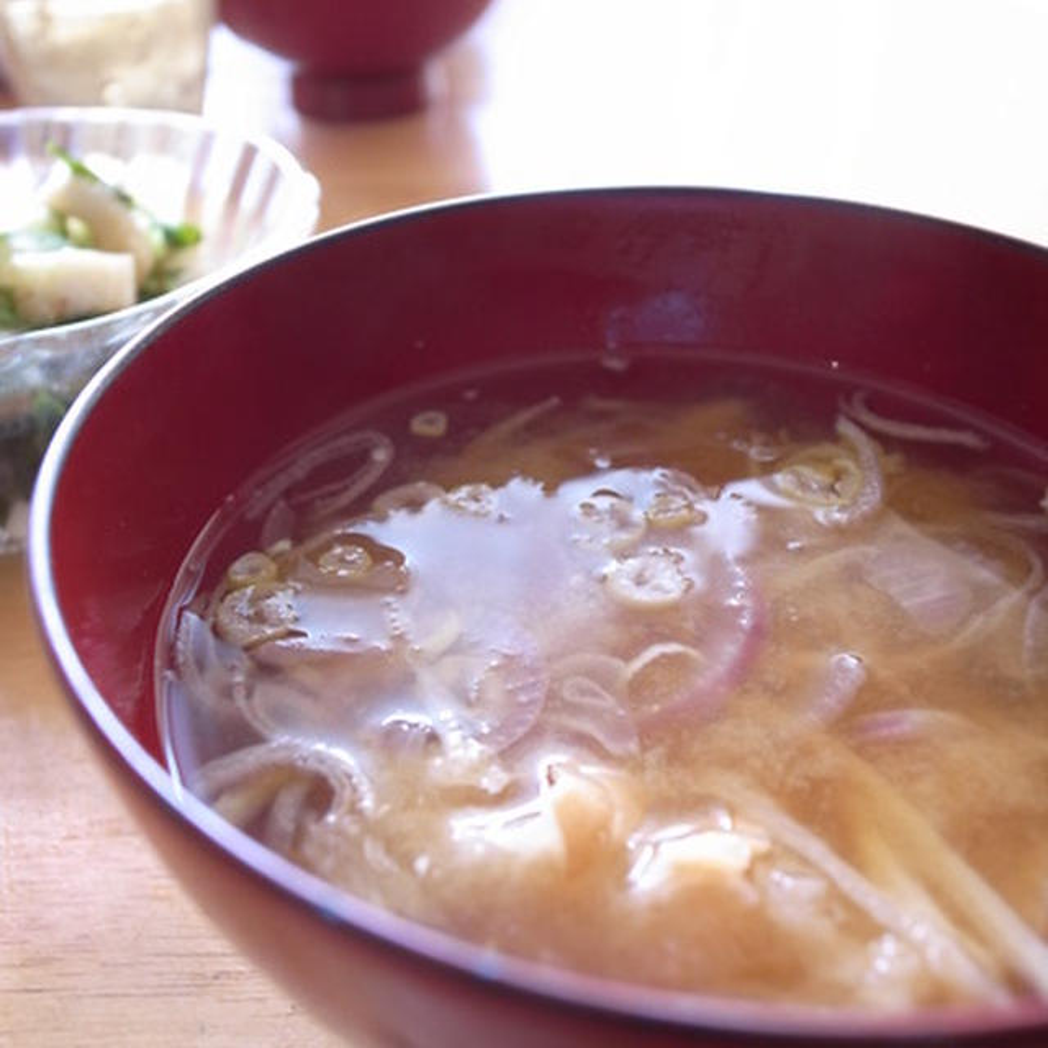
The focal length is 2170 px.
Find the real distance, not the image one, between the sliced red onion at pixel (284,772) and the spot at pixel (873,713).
67 mm
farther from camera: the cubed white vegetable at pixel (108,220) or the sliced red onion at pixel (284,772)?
the cubed white vegetable
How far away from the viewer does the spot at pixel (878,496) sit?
279 mm
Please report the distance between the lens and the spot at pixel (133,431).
253 mm
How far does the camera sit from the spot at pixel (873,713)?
246 mm
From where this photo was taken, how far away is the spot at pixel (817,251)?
291 mm
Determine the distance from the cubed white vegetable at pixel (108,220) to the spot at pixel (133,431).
102 mm
